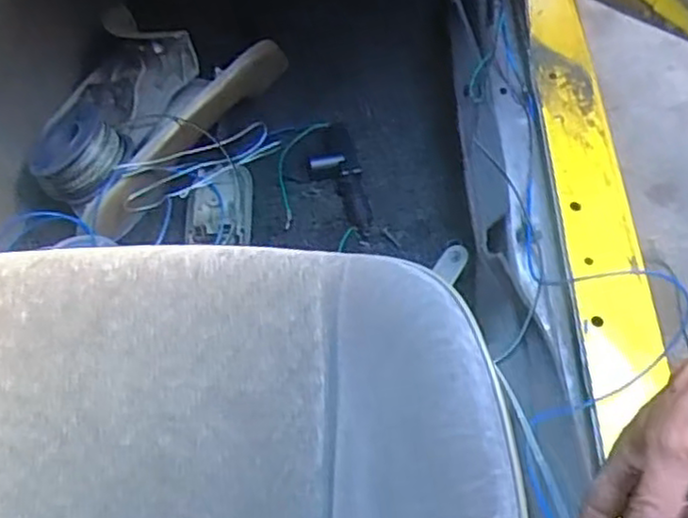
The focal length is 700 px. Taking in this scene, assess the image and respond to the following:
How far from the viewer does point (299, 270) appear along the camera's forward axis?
45.9cm

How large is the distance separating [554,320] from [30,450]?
42.6 cm

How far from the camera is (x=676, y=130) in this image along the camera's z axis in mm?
1054

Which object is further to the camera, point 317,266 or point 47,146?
point 47,146

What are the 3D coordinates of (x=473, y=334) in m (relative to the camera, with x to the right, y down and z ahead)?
(0.081, 0.047, 0.434)

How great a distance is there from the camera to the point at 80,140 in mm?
734

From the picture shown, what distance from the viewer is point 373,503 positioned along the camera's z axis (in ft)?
1.261

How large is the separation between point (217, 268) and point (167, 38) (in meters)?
0.419

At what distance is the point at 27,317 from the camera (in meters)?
0.447

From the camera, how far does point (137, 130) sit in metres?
0.803

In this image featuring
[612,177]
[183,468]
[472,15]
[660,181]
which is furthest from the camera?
[660,181]

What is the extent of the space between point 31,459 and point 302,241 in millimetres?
402

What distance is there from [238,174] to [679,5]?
1.624ft

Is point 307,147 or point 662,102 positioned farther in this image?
point 662,102

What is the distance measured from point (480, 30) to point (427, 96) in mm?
124

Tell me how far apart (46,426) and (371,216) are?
43.4 cm

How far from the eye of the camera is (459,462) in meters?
0.382

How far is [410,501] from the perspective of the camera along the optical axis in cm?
37.7

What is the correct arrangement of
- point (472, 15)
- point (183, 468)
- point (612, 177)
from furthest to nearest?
point (472, 15) > point (612, 177) > point (183, 468)

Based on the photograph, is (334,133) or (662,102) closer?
(334,133)

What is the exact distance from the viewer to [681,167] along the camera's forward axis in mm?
1023

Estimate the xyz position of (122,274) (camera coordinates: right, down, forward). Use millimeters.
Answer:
(-144, 10, 454)

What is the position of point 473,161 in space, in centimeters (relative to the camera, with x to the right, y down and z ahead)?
(12.9, -9.7, 69.3)
